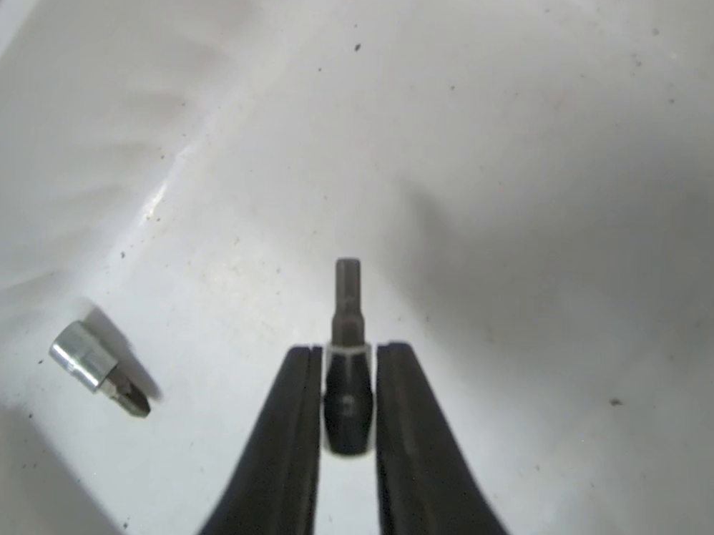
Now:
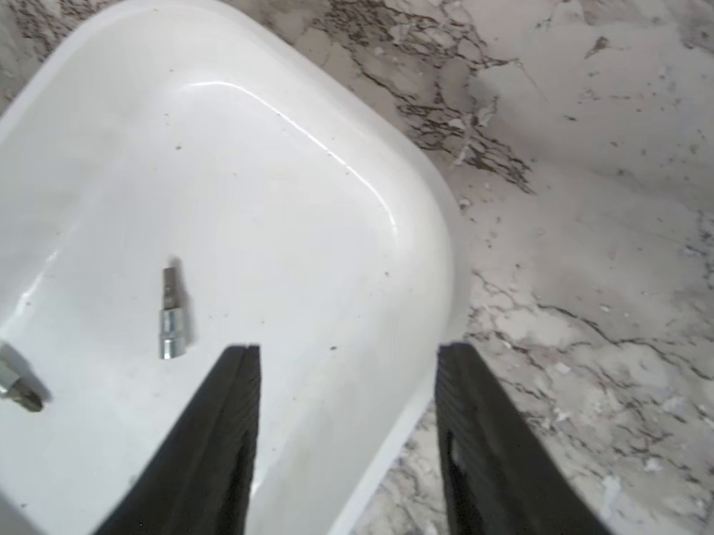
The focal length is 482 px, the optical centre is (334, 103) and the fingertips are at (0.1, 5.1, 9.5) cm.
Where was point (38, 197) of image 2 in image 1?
[126, 90]
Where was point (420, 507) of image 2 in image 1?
out of view
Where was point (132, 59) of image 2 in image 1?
out of view
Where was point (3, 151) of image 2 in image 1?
out of view
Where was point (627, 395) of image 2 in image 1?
out of view
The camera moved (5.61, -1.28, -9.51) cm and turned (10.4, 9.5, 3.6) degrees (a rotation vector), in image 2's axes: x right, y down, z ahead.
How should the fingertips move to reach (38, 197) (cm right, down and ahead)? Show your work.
Same point in image 1: (126, 90)
Lens distortion: small, but non-square pixels can throw off triangulation
Estimated depth: about 20.5 cm
Right of the camera: about -12.6 cm
Down from the camera: about 3.7 cm
From the fingertips = (right, down, depth) - fingertips = (-12.6, 3.7, 20.5) - (0.1, 5.1, 9.5) = (-12.7, -1.4, 11.0) cm
Between the fingers? no
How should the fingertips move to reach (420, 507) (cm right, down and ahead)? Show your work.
Same point in image 1: out of view, so can't triangulate
Estimated depth: about 20.1 cm
Right of the camera: about 3.6 cm
Down from the camera: about 15.8 cm
From the fingertips = (right, down, depth) - fingertips = (3.6, 15.8, 20.1) - (0.1, 5.1, 9.5) = (3.5, 10.7, 10.6) cm
Between the fingers? no
